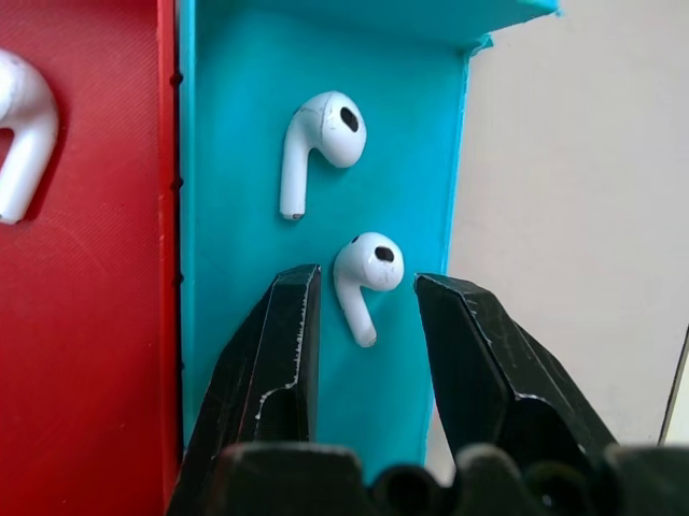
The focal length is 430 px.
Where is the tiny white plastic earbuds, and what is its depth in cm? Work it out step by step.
Position in the image: (366, 282)
Edge pixels: (346, 320), (382, 236)
Apparent size = sqrt((382 - 346)**2 + (320 - 236)**2) = 91 px
Physical size ~ 2.4 cm
Distance = focal length * physical size / apparent size = 430 * 2.4 / 91 = 11.3 cm
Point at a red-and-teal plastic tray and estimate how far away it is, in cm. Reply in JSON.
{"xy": [98, 356], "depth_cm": 9.7}
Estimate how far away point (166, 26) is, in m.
0.07
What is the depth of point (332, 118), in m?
0.09
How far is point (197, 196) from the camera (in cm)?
9.4
